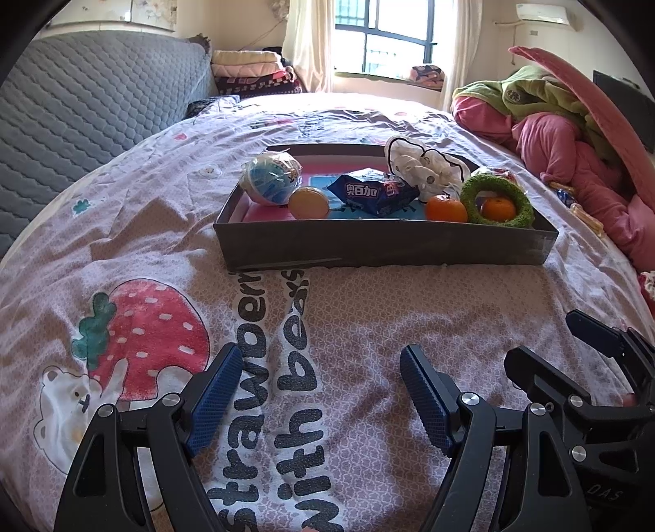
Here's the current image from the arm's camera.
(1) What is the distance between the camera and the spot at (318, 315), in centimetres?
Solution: 14.2 cm
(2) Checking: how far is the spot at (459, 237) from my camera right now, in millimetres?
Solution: 163 mm
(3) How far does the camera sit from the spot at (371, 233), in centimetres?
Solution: 16.0 cm
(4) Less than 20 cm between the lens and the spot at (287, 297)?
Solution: yes
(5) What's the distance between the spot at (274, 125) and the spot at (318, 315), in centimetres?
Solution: 54.5 cm
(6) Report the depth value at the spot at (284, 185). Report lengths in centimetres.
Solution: 20.1 cm
